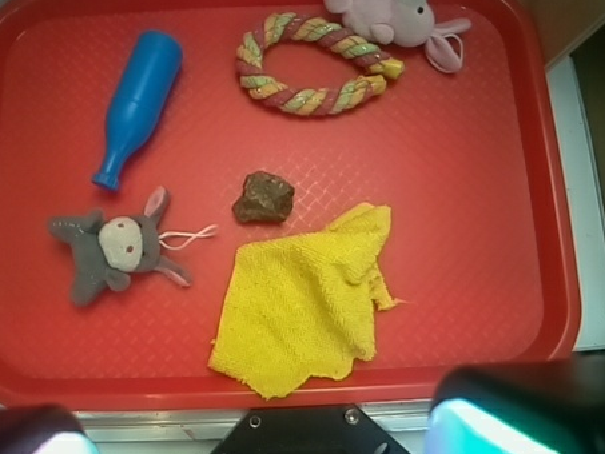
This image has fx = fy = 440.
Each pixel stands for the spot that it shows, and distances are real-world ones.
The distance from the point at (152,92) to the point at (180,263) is 10.8 centimetres.
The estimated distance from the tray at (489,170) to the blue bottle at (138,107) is 23.0 centimetres.
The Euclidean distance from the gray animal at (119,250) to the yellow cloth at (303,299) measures 11.1 centimetres.
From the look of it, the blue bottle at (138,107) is 26.3 centimetres from the camera.
